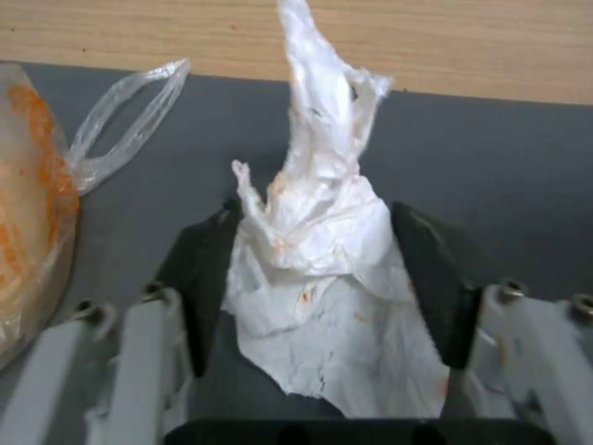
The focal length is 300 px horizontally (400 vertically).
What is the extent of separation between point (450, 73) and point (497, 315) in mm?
187

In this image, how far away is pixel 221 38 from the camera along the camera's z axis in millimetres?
230

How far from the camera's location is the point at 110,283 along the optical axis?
0.121 m

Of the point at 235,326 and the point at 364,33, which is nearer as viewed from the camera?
the point at 235,326

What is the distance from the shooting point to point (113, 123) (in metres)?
0.170

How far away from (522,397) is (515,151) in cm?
15.5

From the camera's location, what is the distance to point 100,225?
0.135m

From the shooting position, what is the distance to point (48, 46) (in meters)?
0.211

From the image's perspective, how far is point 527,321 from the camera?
6.6 cm

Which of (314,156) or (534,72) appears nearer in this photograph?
(314,156)

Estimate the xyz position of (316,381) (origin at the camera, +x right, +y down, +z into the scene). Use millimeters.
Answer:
(7, 42, 103)

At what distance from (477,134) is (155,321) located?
0.195 m

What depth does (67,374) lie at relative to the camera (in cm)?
6.1

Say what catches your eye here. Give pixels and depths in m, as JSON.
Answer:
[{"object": "crumpled white tissue", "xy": [322, 247], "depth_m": 0.112}]

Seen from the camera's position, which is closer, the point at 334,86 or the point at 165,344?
the point at 165,344

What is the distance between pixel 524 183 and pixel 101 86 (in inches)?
9.97

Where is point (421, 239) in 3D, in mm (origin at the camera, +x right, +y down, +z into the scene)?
(42, 5, 102)

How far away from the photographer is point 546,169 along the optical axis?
6.89 inches
